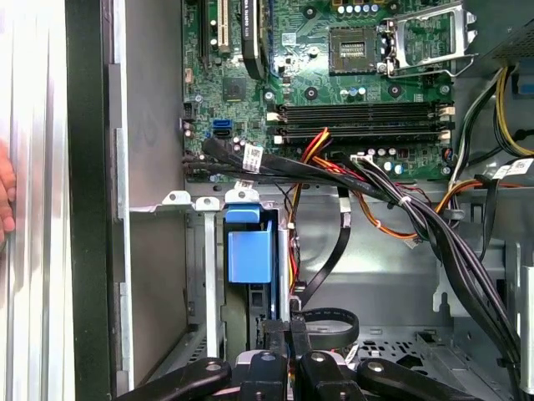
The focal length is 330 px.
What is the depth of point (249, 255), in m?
0.167
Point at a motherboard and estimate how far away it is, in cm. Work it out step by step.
Location: (279, 70)
Opposite edges: (183, 89), (452, 89)
Apparent size = 452 - 183 = 269 px
Actual size ≈ 24.3 cm
Distance = focal length * actual size / apparent size = 330 * 24.3 / 269 = 29.8 cm
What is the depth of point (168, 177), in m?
0.276
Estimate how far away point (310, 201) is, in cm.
31.9
